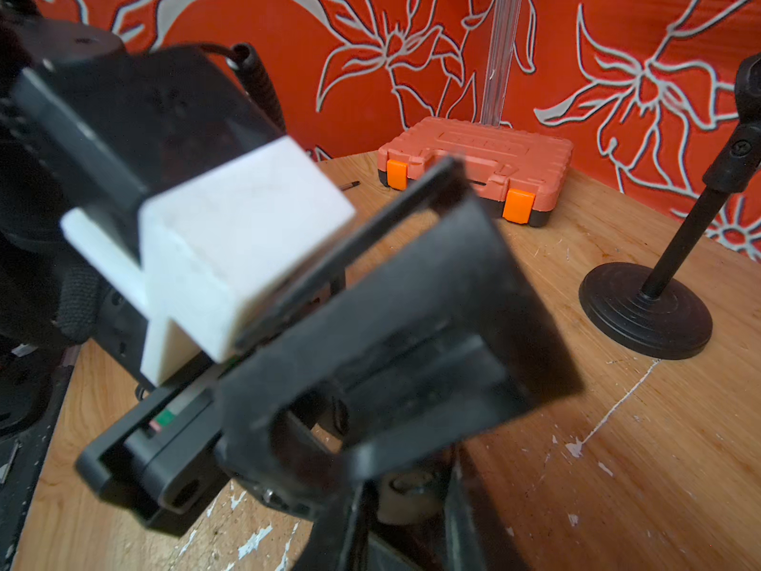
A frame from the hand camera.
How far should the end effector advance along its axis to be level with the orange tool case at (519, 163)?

~41.3 centimeters.

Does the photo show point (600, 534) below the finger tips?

Yes.

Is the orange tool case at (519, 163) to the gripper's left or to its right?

Right.

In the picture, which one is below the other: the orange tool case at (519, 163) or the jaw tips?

The jaw tips.

